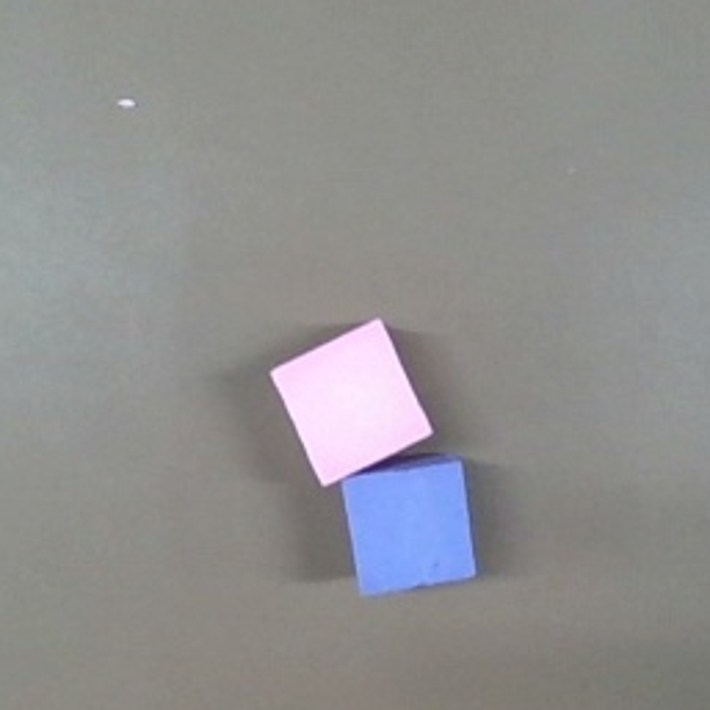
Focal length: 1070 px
**How wide is the pink block @ [357, 413] where the fingers would close on it?
(A) 21.7 cm
(B) 11.2 cm
(C) 3.0 cm
(D) 5.7 cm**
D

**Depth reading at the pink block @ [357, 413]?
(A) 27.2 cm
(B) 52.0 cm**
B

